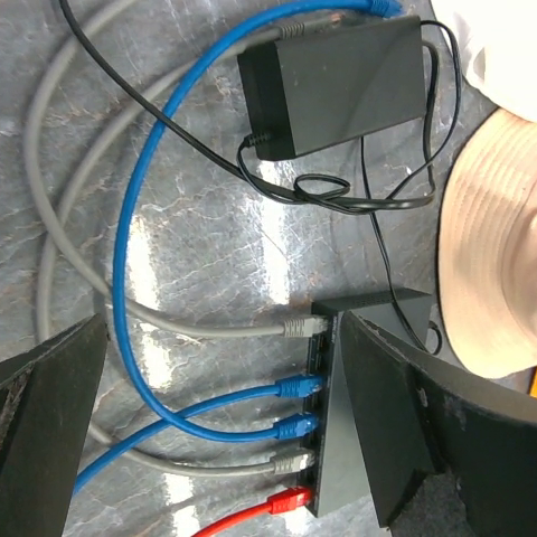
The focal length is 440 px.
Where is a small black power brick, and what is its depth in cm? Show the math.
Location: (336, 86)
Endpoints: (326, 32), (350, 139)
Apparent size = sqrt((350 - 326)^2 + (139 - 32)^2) = 110 px
Actual size ≈ 5.6 cm
Distance = focal length * actual size / apparent size = 440 * 5.6 / 110 = 22.4 cm
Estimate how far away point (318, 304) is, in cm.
30.0
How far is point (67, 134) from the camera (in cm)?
20.5
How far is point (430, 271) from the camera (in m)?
0.367
